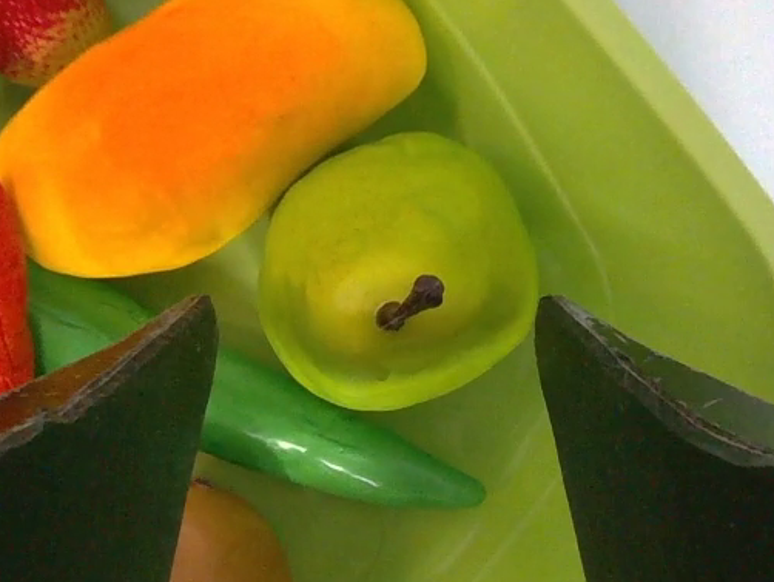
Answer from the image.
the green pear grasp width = 69 millimetres
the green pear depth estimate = 146 millimetres
